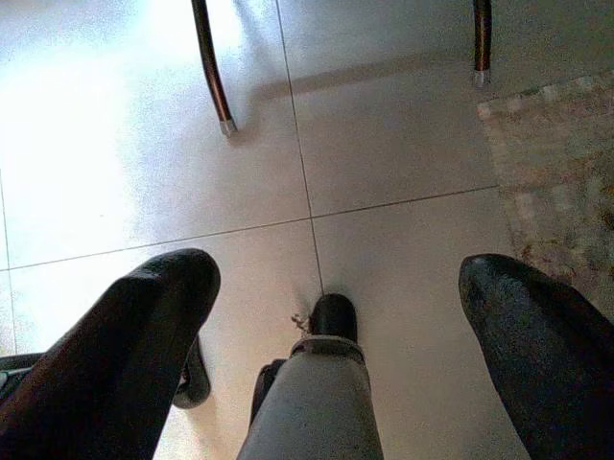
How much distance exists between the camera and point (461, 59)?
62.5 cm

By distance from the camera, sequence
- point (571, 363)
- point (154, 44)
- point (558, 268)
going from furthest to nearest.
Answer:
point (154, 44) → point (558, 268) → point (571, 363)

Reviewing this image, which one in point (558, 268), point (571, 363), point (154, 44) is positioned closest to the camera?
point (571, 363)

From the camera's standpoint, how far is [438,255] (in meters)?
0.613

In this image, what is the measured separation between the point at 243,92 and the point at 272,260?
0.291 meters

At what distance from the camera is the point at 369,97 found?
635mm

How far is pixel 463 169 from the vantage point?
61.9cm

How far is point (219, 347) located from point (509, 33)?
0.697 metres

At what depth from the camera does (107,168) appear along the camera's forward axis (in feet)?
2.272

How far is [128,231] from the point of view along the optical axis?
2.225 ft

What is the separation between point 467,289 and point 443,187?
0.557 metres

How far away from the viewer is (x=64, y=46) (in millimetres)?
727

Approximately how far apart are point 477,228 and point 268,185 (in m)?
0.344

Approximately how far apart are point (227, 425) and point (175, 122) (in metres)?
0.521

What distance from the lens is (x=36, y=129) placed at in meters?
0.721

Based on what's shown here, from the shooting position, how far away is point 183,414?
0.639 m

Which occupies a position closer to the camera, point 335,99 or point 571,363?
point 571,363

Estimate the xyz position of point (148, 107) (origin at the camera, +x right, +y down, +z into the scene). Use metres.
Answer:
(-0.282, -0.210, 0.688)

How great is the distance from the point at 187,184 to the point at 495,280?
639 mm

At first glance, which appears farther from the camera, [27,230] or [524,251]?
[27,230]

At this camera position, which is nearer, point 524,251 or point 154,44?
point 524,251

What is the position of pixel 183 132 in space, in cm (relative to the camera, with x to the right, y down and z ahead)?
(-21.4, -16.2, 67.4)

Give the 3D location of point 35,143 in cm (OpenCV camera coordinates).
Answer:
(-50.7, -15.4, 72.0)
